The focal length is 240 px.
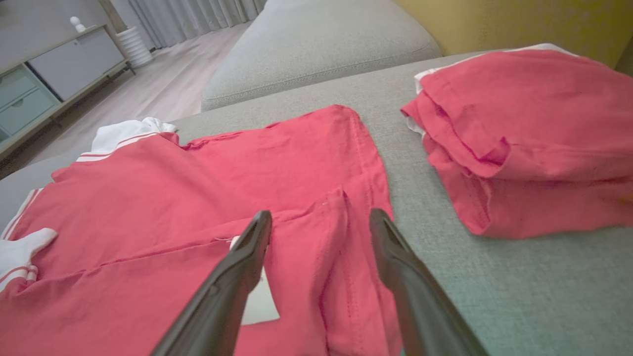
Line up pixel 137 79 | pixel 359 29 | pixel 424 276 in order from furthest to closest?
pixel 137 79 → pixel 359 29 → pixel 424 276

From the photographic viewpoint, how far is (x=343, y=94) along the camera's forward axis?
0.302 metres

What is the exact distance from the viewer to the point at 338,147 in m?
0.207

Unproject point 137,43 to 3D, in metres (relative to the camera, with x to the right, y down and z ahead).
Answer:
(-1.958, -1.681, 2.563)

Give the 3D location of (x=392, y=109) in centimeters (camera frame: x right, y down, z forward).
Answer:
(7.9, -9.1, 25.1)

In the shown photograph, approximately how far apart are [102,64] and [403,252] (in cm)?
309.3

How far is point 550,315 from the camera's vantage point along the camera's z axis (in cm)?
11.4

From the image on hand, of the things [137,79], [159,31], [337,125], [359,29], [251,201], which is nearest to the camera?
[251,201]

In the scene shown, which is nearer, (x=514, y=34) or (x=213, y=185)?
(x=213, y=185)

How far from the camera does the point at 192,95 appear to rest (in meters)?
1.590

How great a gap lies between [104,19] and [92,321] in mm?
3744

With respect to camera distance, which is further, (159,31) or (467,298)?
(159,31)

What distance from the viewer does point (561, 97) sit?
15.4cm

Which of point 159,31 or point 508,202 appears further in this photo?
point 159,31

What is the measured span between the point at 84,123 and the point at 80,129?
0.097 m

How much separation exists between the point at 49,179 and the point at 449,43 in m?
0.731

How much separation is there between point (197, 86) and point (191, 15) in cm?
214.5

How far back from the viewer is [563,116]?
14.5 centimetres

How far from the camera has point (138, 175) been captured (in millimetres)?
247

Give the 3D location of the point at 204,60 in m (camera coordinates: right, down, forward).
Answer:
(-1.012, -1.237, 2.163)

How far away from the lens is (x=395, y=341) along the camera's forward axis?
0.375ft

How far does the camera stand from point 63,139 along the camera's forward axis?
165.4cm

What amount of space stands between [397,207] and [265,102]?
0.847ft
